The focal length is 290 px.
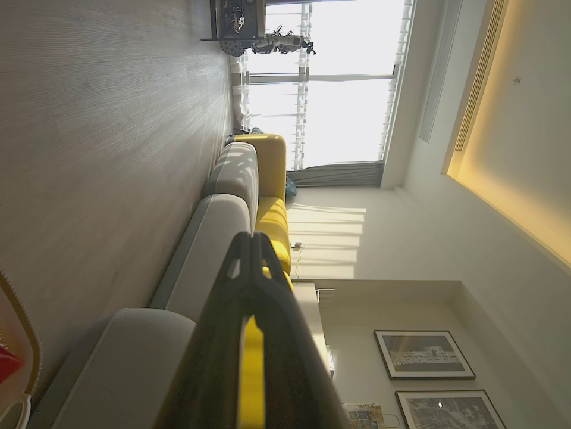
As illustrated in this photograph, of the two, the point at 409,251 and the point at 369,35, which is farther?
the point at 369,35

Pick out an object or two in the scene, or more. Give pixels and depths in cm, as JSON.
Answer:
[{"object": "basket", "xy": [8, 286], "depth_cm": 33.3}]

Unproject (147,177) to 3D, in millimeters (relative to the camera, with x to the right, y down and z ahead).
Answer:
(-537, -143, 1089)

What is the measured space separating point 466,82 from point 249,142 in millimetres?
2359

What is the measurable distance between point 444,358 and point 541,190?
155.5cm

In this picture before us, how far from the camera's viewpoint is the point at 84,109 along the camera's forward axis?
0.699 meters

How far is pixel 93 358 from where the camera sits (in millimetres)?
568

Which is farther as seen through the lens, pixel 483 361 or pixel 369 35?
pixel 369 35

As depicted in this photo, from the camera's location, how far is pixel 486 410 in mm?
2041

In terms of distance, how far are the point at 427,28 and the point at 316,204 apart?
2.440 meters

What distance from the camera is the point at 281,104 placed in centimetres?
372.8

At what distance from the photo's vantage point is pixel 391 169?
4182 mm

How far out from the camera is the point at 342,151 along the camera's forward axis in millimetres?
4100

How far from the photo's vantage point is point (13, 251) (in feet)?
1.625

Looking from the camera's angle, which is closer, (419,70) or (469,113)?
(469,113)

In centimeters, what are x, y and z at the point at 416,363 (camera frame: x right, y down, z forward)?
(97.2, 111.7, 227.9)

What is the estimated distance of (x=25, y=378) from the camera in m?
0.371

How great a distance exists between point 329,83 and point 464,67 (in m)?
1.456
